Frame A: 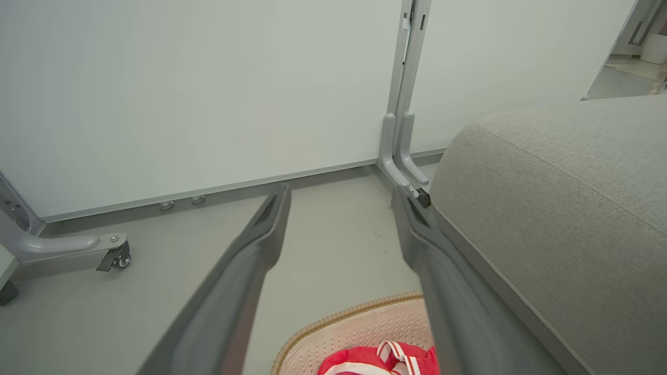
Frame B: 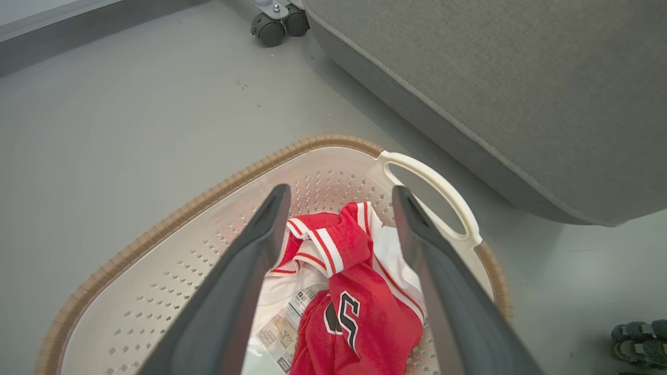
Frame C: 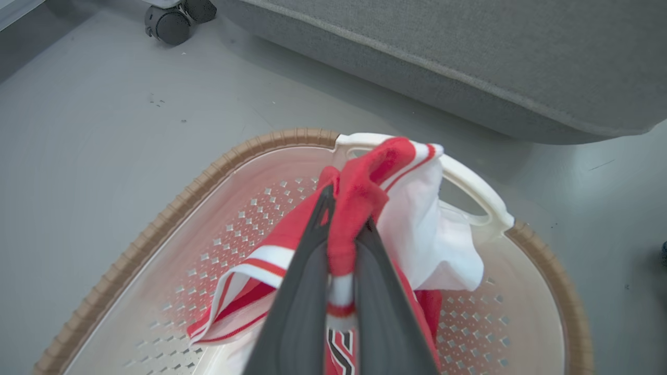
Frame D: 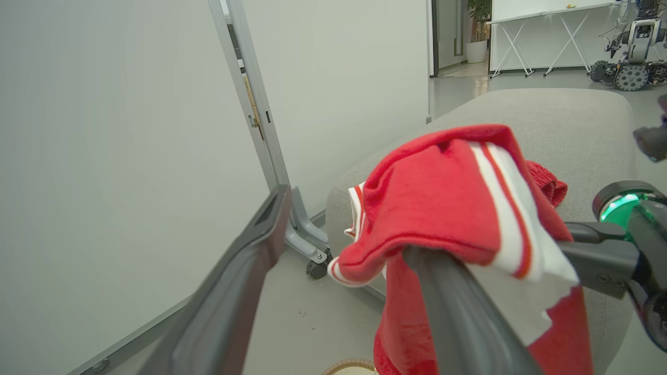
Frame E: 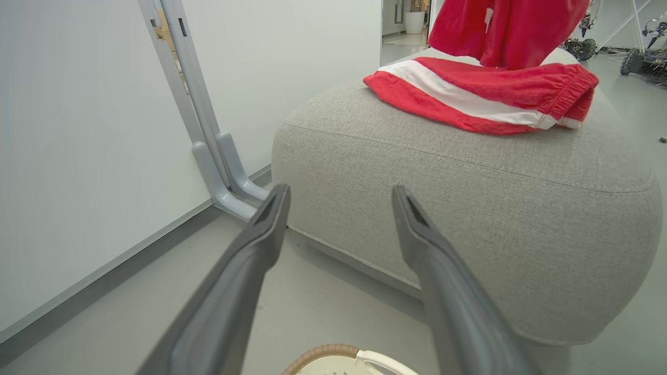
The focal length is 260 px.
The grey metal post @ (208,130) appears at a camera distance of 25.1 inches.
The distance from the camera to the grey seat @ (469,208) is 11.5 inches.
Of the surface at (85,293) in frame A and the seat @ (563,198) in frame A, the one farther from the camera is the surface at (85,293) in frame A.
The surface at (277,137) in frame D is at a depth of 31.7 inches.
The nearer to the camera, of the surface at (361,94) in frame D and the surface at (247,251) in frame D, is the surface at (247,251) in frame D.
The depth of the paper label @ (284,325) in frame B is 11.5 inches.
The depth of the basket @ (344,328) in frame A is 15.0 inches.
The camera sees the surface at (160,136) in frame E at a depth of 21.6 inches.
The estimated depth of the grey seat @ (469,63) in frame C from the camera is 8.7 inches.
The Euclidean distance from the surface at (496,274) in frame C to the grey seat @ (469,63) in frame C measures 6.9 inches.
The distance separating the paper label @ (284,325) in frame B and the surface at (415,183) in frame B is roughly 10.9 inches.
